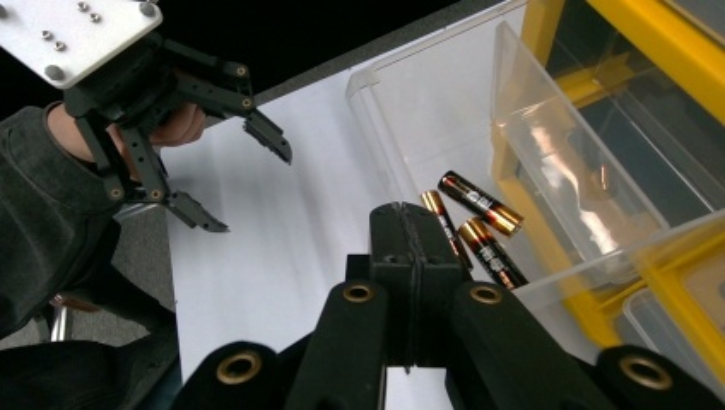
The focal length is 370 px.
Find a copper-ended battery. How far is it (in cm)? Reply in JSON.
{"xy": [431, 199], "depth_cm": 21.4}
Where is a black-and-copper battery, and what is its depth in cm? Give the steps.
Pixel: (469, 195)
Opposite edges: (441, 177), (518, 229)
Size in the image = √((518 − 441)² + (229 − 177)²) = 93 px
True size ≈ 4.9 cm
Distance from the camera = focal length × true size ÷ size in the image = 370 × 4.9 ÷ 93 = 19.5 cm
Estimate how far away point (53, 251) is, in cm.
32.6
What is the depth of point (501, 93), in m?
0.21
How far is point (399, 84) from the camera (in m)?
0.19
